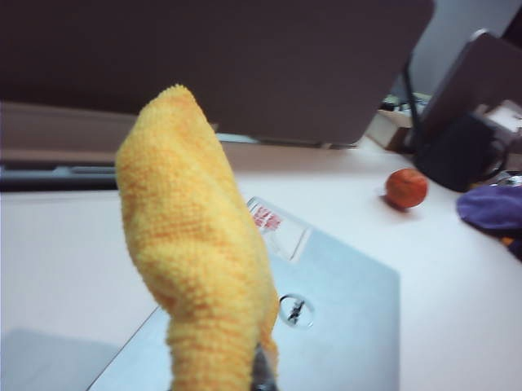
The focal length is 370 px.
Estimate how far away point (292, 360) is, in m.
0.33
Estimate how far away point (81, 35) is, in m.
0.44
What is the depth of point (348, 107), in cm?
76.6
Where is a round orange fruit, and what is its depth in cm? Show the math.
Pixel: (406, 185)
Edge pixels: (386, 188), (426, 188)
Apparent size = 426 - 386 = 40 px
Physical size ≈ 7.2 cm
Distance from the camera = focal length · physical size / apparent size = 370 · 7.2 / 40 = 66.6 cm
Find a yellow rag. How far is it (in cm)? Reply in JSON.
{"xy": [196, 246], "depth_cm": 11.1}
